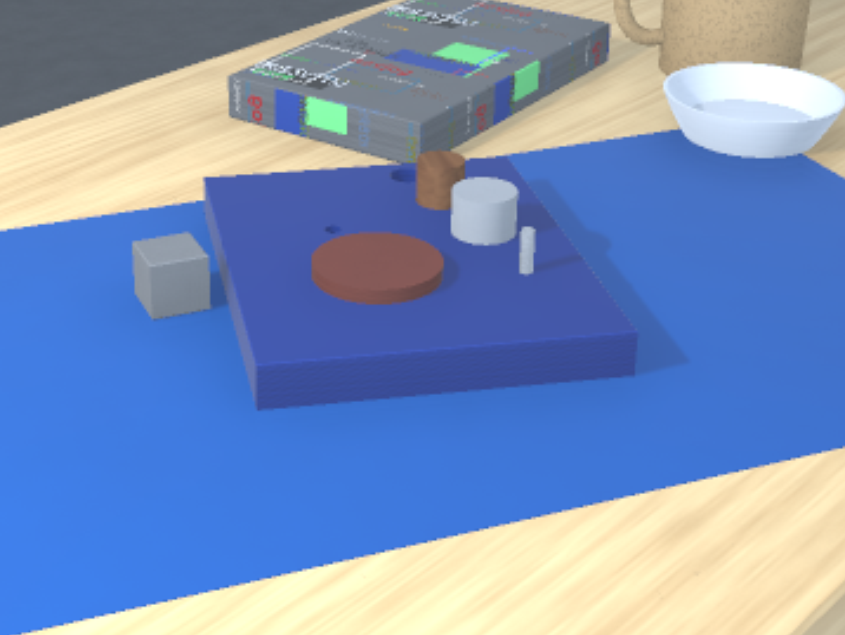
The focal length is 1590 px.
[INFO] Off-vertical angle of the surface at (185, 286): 0 degrees
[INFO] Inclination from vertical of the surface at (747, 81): 27 degrees
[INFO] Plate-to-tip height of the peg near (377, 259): 0.6 centimetres
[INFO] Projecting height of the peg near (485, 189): 2.0 centimetres
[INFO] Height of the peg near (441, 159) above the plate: 2.0 centimetres
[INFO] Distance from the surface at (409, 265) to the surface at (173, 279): 9.8 centimetres
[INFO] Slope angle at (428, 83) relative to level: 0 degrees
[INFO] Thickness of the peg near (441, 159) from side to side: 2.2 centimetres
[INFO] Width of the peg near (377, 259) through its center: 5.5 centimetres
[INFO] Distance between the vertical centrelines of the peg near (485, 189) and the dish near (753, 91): 23.1 centimetres
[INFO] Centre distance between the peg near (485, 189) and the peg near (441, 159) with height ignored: 3.8 centimetres
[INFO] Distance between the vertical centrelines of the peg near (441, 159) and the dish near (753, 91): 22.1 centimetres
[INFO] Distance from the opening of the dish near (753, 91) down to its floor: 1.8 centimetres
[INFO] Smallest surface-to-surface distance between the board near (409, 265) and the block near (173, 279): 0.8 centimetres
